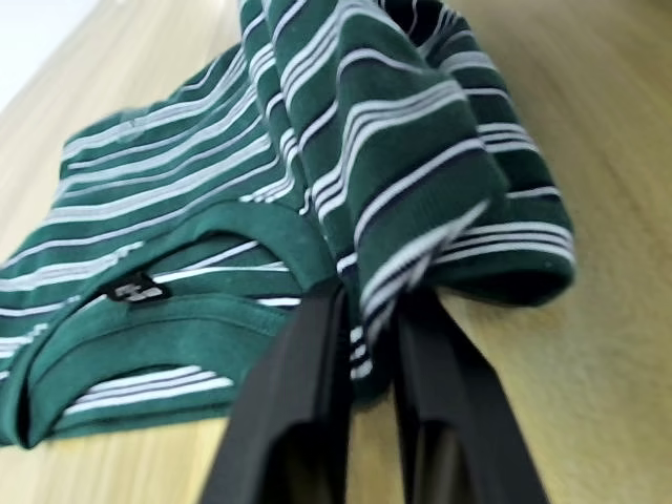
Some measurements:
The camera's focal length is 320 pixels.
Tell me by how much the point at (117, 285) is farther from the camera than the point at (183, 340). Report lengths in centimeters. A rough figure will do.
by 3 cm
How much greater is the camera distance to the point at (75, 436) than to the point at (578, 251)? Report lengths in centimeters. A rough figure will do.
Roughly 4 cm farther from the camera.
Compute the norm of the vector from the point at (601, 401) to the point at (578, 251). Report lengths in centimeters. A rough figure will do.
About 4 cm.
